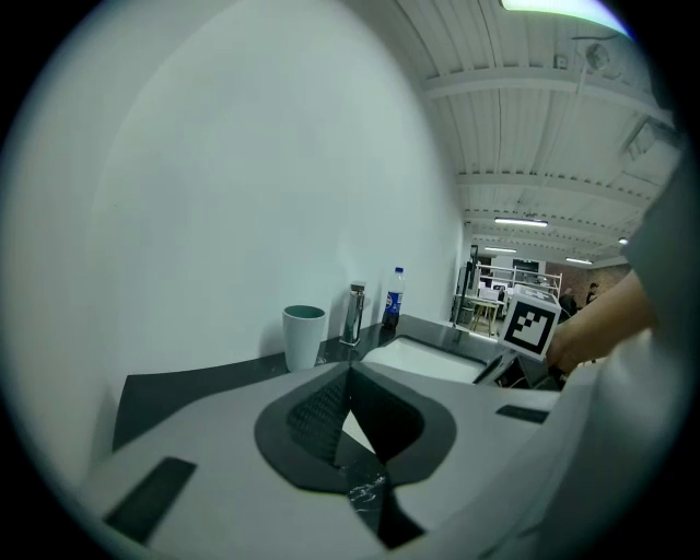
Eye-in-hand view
the spot at pixel 339,265 observed depth (millimeters):
555
the spot at pixel 308,260 camera distance (millimeters):
454
the spot at pixel 411,148 depth from viewpoint (millimeters):
891
front-most of the spot at pixel 270,156, the spot at pixel 394,177:
spot at pixel 270,156
camera depth of the spot at pixel 225,238 (millimeters):
277
the spot at pixel 469,195 distance from viewpoint (millimeters):
3260
